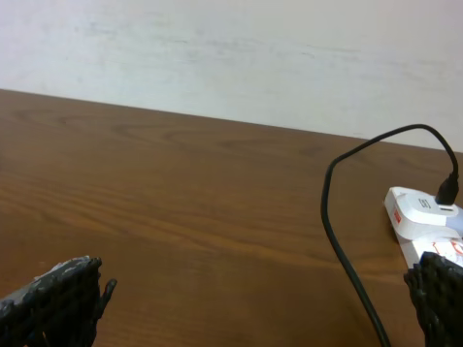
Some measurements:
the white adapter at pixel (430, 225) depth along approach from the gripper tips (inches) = 8
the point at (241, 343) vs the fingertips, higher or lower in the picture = lower
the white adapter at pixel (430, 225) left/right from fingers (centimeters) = 18 to the right
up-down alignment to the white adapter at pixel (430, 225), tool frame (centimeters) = 11 down
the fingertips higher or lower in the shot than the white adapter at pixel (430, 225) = lower
